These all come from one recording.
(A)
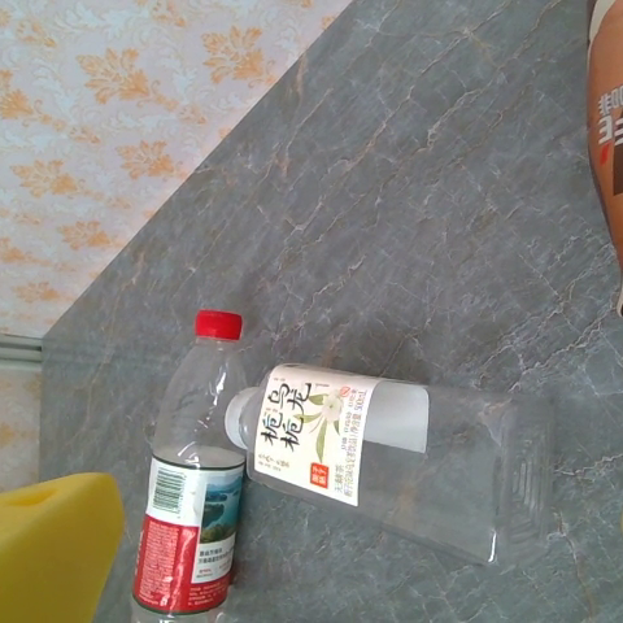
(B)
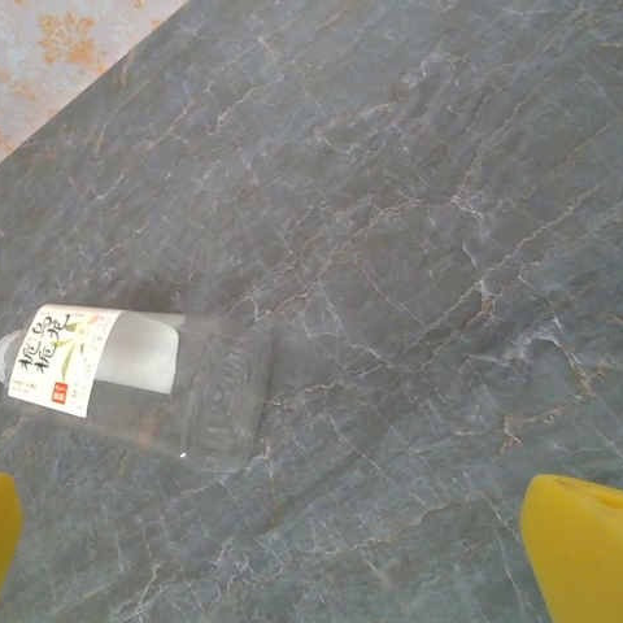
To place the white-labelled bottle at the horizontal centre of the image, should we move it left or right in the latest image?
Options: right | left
right
